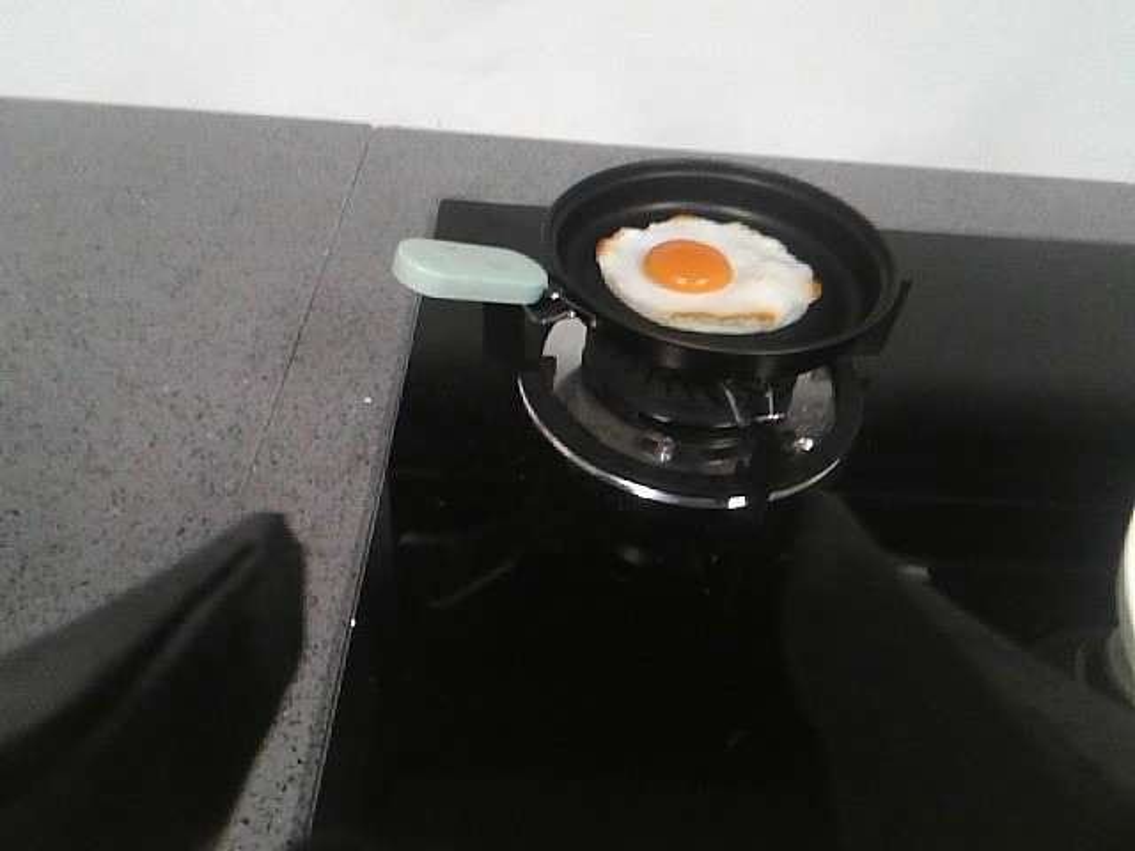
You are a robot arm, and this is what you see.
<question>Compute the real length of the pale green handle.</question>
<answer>62 millimeters</answer>
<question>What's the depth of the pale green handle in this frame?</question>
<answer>329 millimeters</answer>
